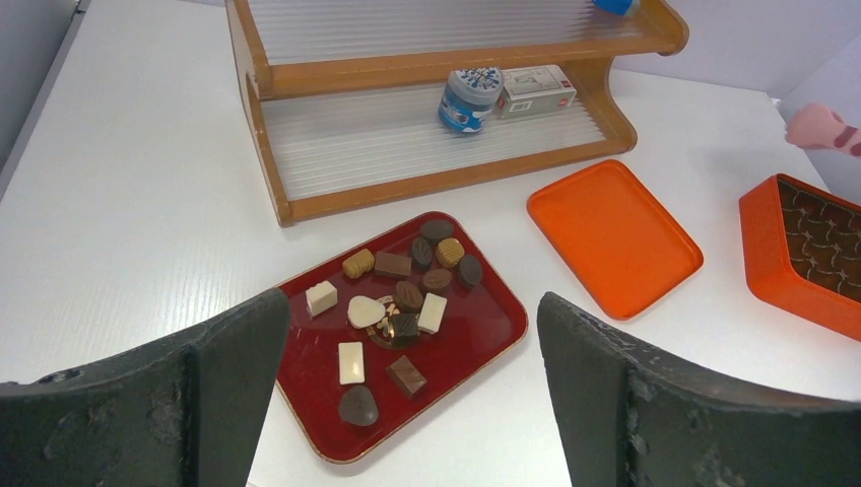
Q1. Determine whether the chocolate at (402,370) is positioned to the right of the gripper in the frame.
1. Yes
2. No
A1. 2

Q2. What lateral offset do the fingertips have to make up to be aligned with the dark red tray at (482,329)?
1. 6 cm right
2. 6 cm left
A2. 1

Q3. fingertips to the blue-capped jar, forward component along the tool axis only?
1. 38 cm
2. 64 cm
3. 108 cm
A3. 1

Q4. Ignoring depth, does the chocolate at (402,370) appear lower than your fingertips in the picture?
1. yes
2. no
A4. 1

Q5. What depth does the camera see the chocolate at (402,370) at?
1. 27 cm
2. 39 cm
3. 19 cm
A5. 2

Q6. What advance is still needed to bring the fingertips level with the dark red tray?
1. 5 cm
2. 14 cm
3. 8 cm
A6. 2

